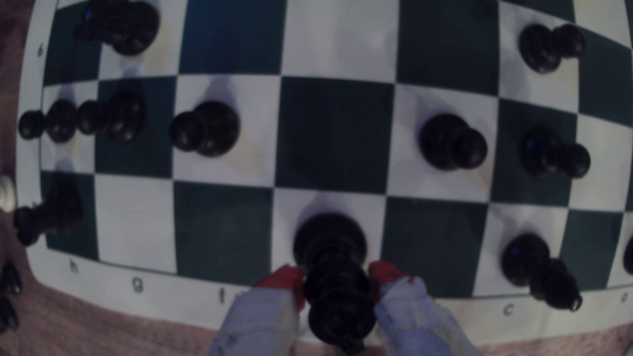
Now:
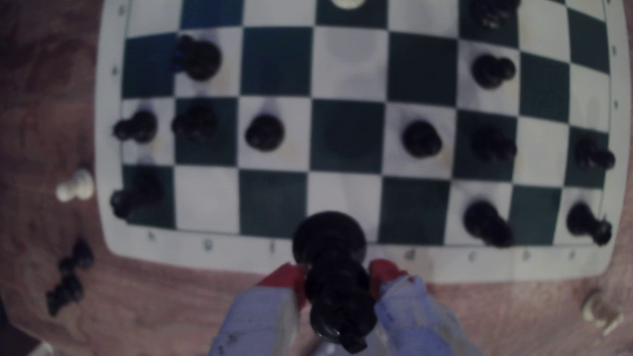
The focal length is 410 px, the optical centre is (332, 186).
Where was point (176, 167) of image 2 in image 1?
[96, 177]
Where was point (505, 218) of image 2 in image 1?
[557, 256]
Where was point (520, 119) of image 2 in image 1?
[580, 117]
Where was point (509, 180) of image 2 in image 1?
[565, 204]
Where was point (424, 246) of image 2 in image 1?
[445, 299]
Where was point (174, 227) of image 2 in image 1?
[97, 258]
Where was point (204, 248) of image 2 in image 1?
[134, 288]
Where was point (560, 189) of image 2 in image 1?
[621, 216]
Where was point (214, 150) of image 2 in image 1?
[142, 153]
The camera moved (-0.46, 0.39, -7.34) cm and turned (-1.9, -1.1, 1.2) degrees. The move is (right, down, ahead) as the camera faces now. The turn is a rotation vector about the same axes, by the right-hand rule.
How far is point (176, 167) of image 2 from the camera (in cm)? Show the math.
In image 1: (96, 177)
Lens distortion: too large to triangulate
Depth ~ 21.2 cm
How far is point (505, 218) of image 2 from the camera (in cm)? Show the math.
In image 1: (557, 256)
Lens distortion: too large to triangulate
Depth ~ 21.1 cm
